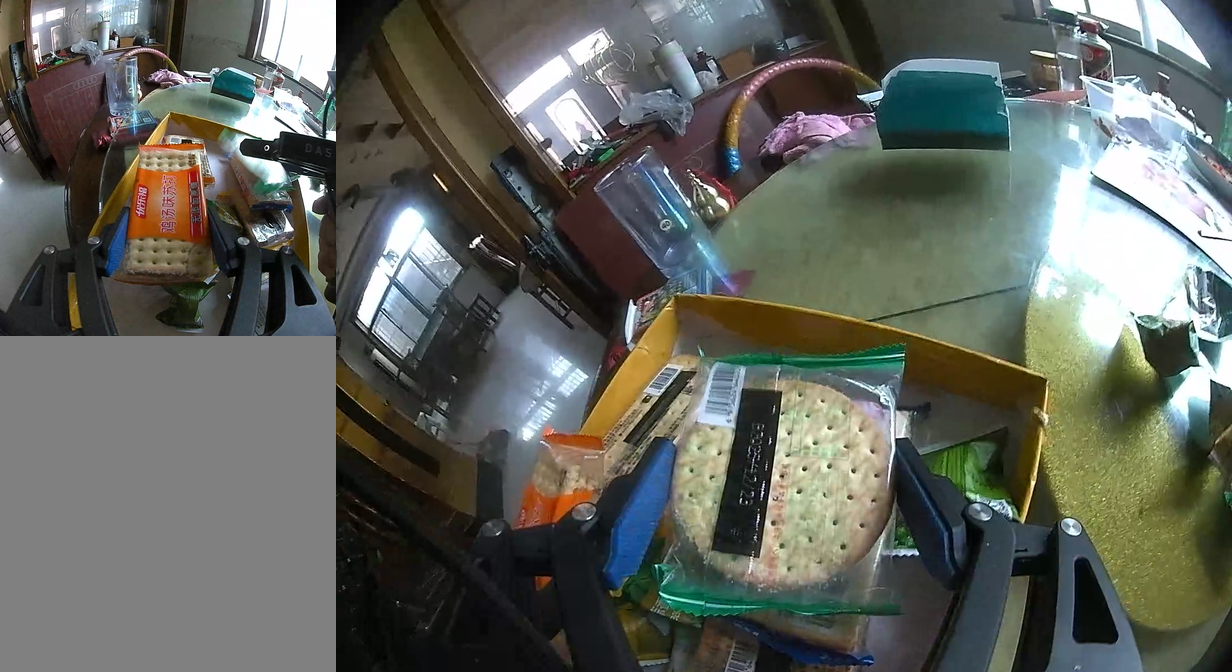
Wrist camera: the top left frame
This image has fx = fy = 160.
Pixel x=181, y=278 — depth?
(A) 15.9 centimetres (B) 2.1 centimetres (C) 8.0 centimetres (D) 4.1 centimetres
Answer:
C
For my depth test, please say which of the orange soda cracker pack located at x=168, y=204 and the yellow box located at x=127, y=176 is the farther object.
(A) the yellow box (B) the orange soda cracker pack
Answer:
A
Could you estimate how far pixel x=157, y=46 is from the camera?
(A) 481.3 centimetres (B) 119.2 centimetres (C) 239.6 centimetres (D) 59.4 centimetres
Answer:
B
